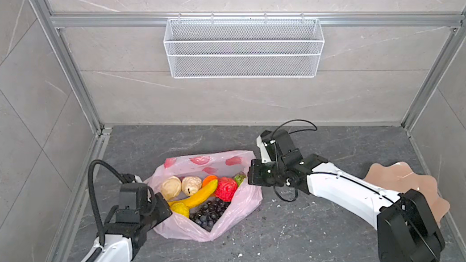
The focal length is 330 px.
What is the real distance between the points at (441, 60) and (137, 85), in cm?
100.3
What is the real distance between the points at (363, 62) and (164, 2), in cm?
65.1
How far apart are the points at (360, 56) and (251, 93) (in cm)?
37.8
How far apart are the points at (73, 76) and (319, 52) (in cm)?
78.2
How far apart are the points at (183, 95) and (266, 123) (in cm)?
32.9
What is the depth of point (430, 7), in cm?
92.7
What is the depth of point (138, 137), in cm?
119.8
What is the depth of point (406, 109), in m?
1.224
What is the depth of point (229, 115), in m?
1.241
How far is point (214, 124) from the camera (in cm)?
123.0
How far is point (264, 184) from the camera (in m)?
0.841
